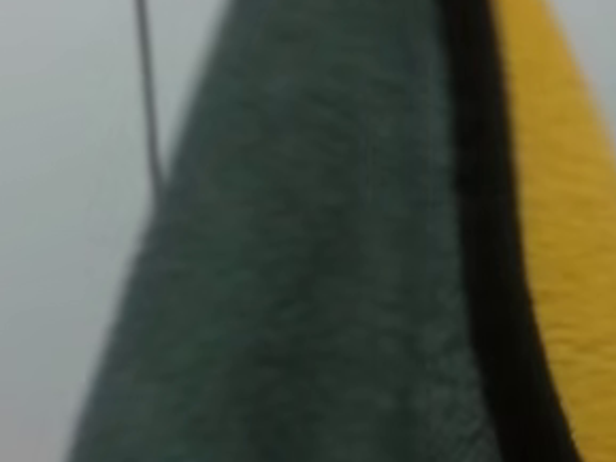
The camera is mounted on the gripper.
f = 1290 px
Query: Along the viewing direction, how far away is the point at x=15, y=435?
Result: around 0.450 m
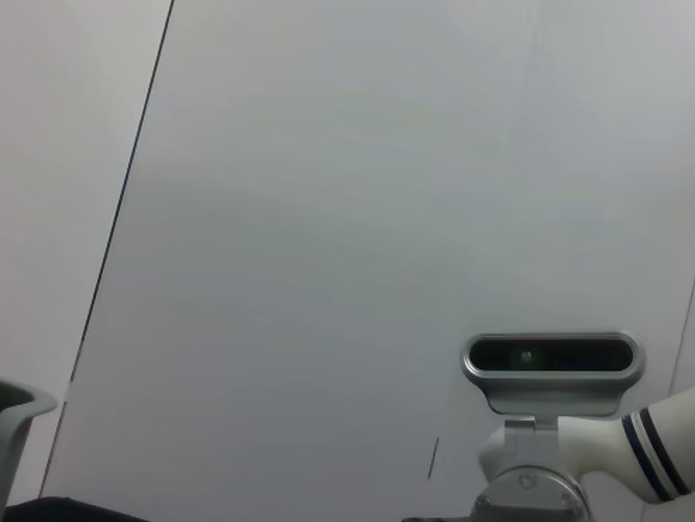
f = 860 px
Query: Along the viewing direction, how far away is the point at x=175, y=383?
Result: around 0.910 m
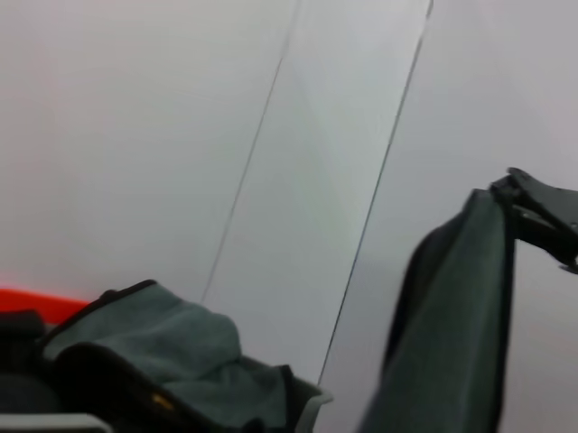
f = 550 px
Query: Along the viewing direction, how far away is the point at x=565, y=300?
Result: around 0.883 m
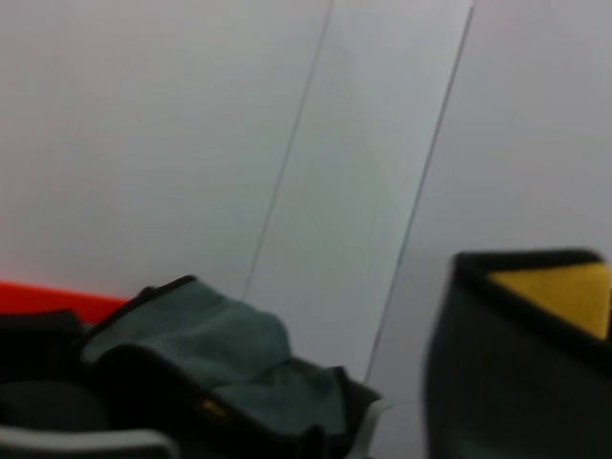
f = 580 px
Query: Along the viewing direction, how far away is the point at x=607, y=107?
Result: around 0.917 m
